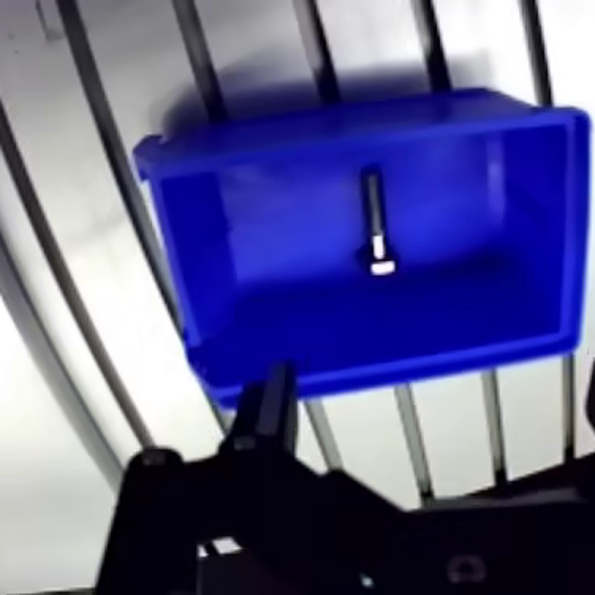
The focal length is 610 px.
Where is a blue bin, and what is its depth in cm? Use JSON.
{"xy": [477, 155], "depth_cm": 27.6}
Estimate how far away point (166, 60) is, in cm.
24.1
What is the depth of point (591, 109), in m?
0.272
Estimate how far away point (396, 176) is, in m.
0.276
